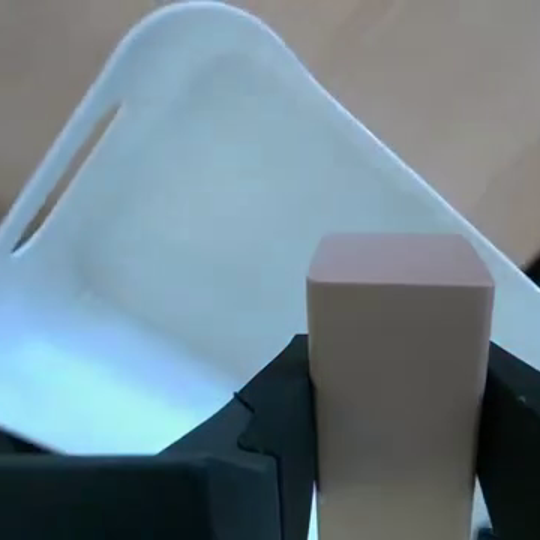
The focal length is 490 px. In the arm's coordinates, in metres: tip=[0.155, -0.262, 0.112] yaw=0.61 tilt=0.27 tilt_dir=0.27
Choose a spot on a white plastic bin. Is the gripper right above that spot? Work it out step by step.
White plastic bin: at (155, 225)
Where the gripper would land: (382, 360)
Offset right in the picture ~ -0.060 m
Offset up in the picture ~ -0.003 m
Picture right, in the arm's axes = (cos(yaw), sin(yaw)) = (cos(0.61), sin(0.61)) = (0.820, 0.573)
Picture up, in the arm's axes = (-sin(yaw), cos(yaw)) = (-0.573, 0.820)
Move = offset right * picture right + offset up * picture up = -0.060 * (0.820, 0.573) + (-0.003) * (-0.573, 0.820) = (-0.047, -0.037) m
Goal = tip + move = (0.155, -0.262) + (-0.047, -0.037) = (0.108, -0.299) m
Distance to move = sqrt((-0.047)**2 + (-0.037)**2) = 0.060 m
Lined up (within 0.02 m)? 0.060 >= 0.02, so no
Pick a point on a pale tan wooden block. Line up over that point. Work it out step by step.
Pale tan wooden block: at (396, 360)
Where the gripper would land: (382, 360)
Offset right in the picture ~ -0.007 m (as if seen from straight overhead; perspective puts the point's pixel right of the landing spot)
Offset up in the picture ~ 0.017 m
Picture right, in the arm's axes = (cos(yaw), sin(yaw)) = (cos(0.61), sin(0.61)) = (0.820, 0.573)
Picture up, in the arm's axes = (-sin(yaw), cos(yaw)) = (-0.573, 0.820)
Move = offset right * picture right + offset up * picture up = -0.007 * (0.820, 0.573) + 0.017 * (-0.573, 0.820) = (-0.015, 0.010) m
Goal = tip + move = (0.155, -0.262) + (-0.015, 0.010) = (0.140, -0.252) m
Distance to move = sqrt((-0.015)**2 + 0.010**2) = 0.018 m
Already lined up (within 0.02 m)? 0.018 < 0.02, so yes
